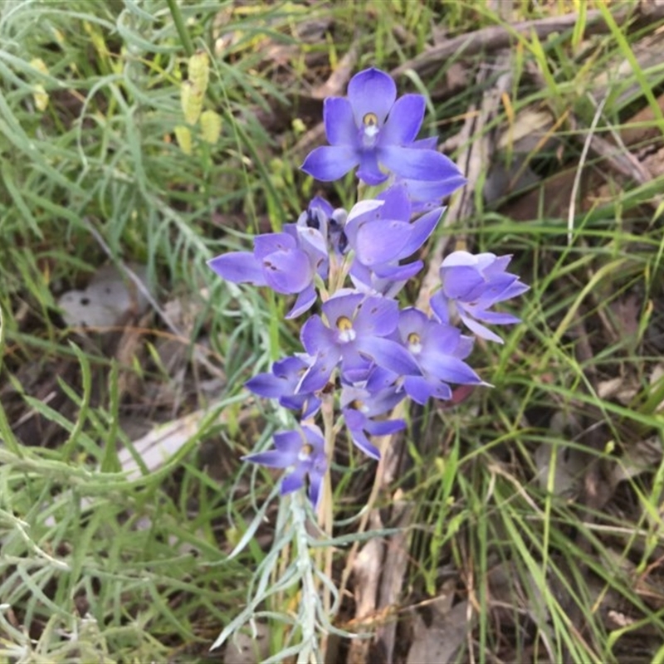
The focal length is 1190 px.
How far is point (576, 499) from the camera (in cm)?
40.3
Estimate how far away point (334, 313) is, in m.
0.28
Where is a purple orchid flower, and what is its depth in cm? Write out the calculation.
Pixel: (374, 135)
Edges: (324, 122), (456, 167)
Size in pixels = sqrt((456 - 324)^2 + (167 - 122)^2) = 139 px
Physical size: about 3.3 cm
Distance = focal length * physical size / size in pixels = 1190 * 3.3 / 139 = 28.3 cm
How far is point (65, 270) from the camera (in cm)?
47.7
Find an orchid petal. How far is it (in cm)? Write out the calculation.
Pixel: (417, 163)
Edges: (378, 154), (458, 171)
Size in pixels = sqrt((458 - 378)^2 + (171 - 154)^2) = 82 px
Physical size: about 2.0 cm
Distance = focal length * physical size / size in pixels = 1190 * 2.0 / 82 = 29.0 cm
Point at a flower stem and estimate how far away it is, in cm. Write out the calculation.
Pixel: (326, 504)
Edges: (324, 651), (329, 394)
Size in pixels = sqrt((329 - 324)^2 + (651 - 394)^2) = 257 px
Physical size: about 7.8 cm
Distance = focal length * physical size / size in pixels = 1190 * 7.8 / 257 = 36.1 cm
